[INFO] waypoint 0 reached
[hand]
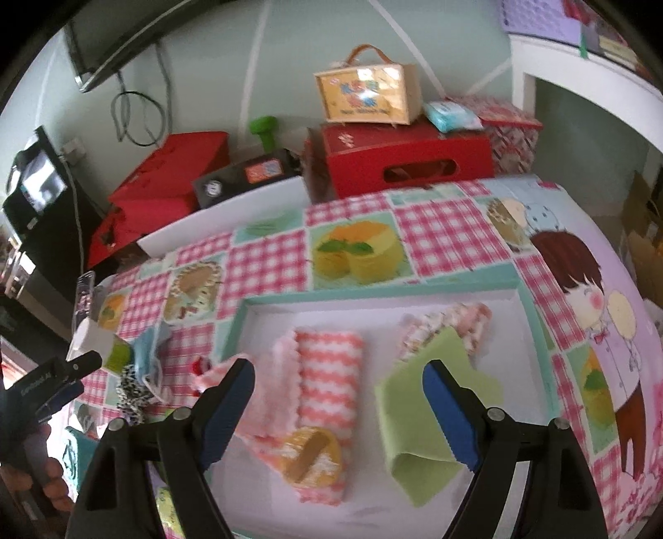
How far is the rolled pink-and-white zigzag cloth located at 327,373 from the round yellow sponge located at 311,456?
0.072 m
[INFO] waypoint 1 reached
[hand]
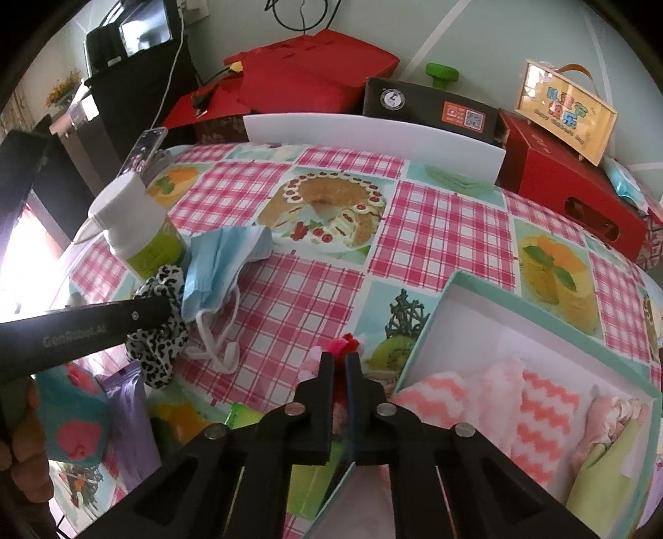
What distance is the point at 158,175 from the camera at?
0.309 m
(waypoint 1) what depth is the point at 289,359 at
0.156 m
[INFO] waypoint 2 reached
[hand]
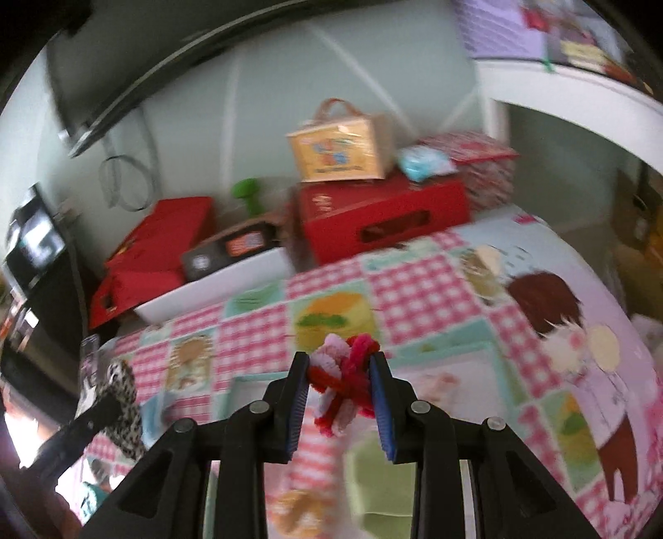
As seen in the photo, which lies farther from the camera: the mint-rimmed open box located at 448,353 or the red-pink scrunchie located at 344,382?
the mint-rimmed open box
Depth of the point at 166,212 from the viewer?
0.547 m
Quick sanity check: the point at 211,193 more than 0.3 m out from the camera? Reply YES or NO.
YES
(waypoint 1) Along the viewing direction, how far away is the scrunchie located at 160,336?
0.140 m
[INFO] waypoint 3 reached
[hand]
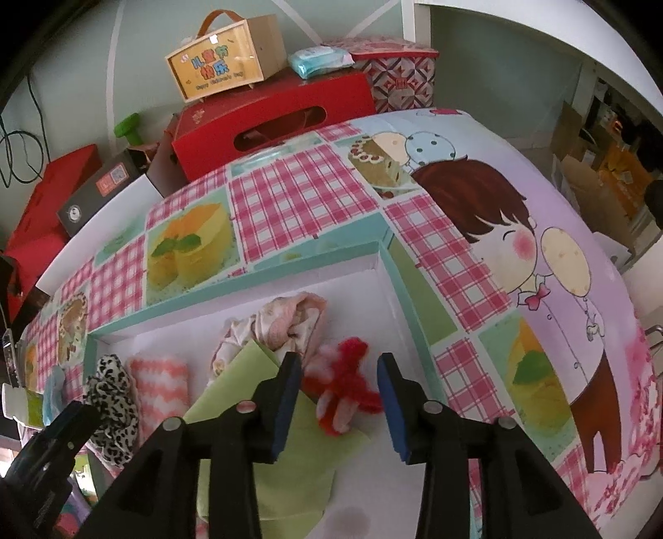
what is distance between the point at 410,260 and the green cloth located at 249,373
0.134 m
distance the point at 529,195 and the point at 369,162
0.168 m
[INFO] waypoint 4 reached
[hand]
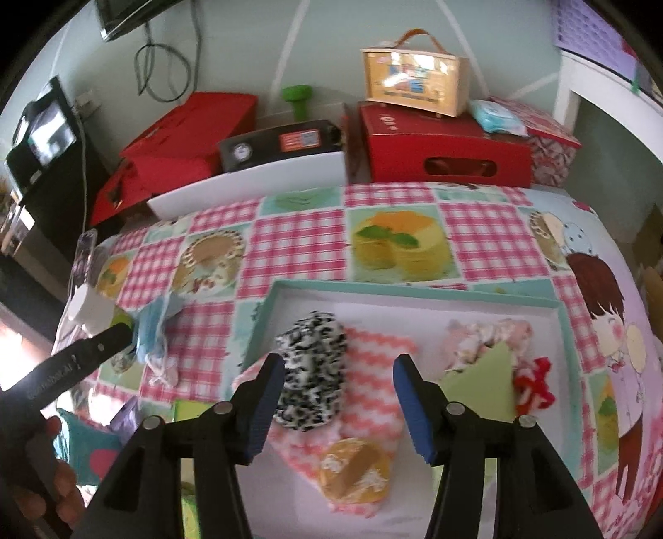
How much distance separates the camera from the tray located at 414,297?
0.217 m
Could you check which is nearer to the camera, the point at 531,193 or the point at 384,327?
the point at 384,327
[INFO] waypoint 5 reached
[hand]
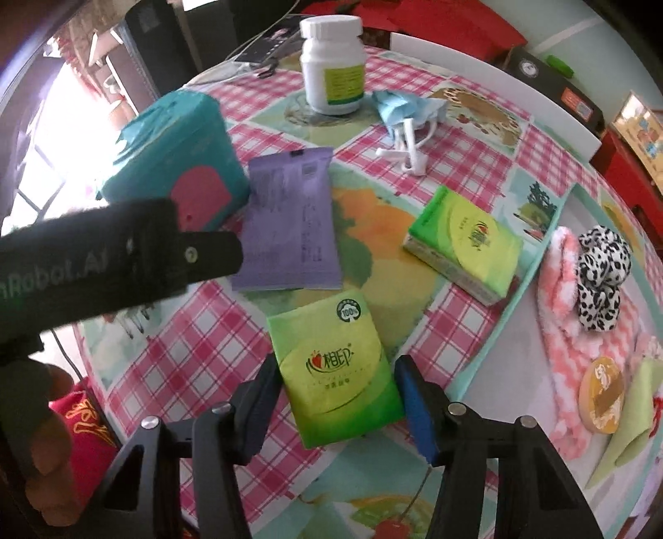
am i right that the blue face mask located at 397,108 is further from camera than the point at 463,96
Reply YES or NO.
NO
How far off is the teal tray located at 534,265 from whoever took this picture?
0.106 m
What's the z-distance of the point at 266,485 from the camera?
0.101 m
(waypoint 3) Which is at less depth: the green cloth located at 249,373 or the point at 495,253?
the green cloth located at 249,373
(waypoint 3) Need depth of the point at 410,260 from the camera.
0.182 m
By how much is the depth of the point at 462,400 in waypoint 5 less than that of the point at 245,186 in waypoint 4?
0.270 m
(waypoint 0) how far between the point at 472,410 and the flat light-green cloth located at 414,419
0.091 m
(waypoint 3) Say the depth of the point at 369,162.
0.234 m
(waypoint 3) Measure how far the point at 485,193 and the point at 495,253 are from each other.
0.067 m
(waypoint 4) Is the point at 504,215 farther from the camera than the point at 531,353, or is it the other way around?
the point at 504,215
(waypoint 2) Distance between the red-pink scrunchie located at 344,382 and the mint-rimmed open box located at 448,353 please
0.166 m
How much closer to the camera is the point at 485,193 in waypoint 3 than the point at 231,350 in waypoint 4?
0.040 m
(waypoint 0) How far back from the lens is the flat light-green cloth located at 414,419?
0.148 m
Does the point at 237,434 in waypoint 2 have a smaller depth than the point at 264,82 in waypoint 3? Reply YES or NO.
YES
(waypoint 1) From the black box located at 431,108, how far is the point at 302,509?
0.396 m
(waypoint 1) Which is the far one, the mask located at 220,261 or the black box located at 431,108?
the black box
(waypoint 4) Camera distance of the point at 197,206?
0.412 m
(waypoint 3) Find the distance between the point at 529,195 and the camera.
0.184 m
